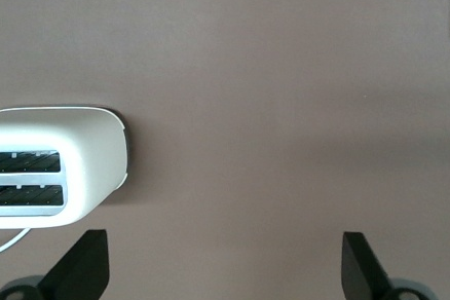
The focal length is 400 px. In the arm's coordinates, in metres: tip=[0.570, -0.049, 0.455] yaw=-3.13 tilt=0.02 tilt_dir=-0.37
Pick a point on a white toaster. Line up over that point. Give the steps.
White toaster: at (20, 178)
Spot straight below the gripper: (248, 120)
Gap right in the picture ~ -0.283 m
Gap up in the picture ~ -0.049 m
Picture right, in the arm's axes = (cos(yaw), sin(yaw)) = (cos(-3.13), sin(-3.13)) = (-1.000, -0.012)
Picture up, in the arm's axes = (-sin(yaw), cos(yaw)) = (0.012, -1.000)
Move = gap right * picture right + gap up * picture up = -0.283 * (-1.000, -0.012) + (-0.049) * (0.012, -1.000) = (0.282, 0.052) m
New position = tip + move = (0.570, -0.049) + (0.282, 0.052) = (0.852, 0.003) m
Distance to move = sqrt(0.282**2 + 0.052**2) = 0.287 m
Lined up before moving (within 0.02 m)? 0.287 >= 0.02, so no
